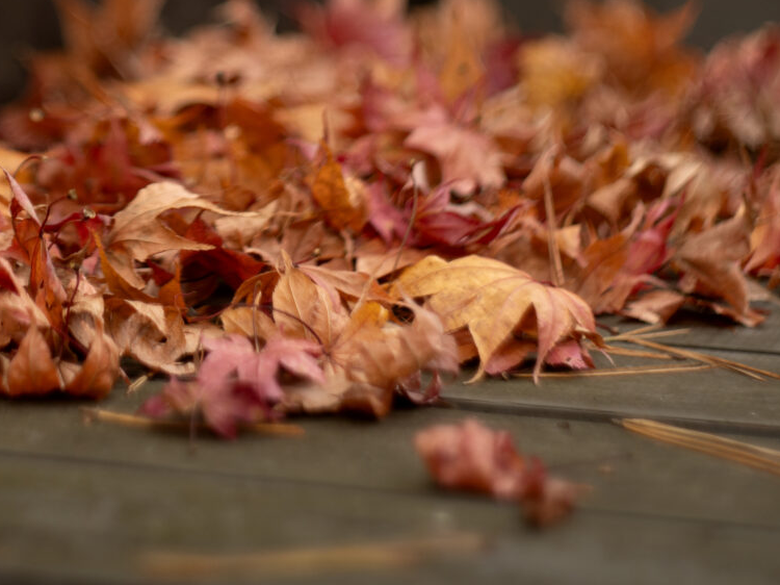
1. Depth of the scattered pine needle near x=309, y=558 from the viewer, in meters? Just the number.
0.683
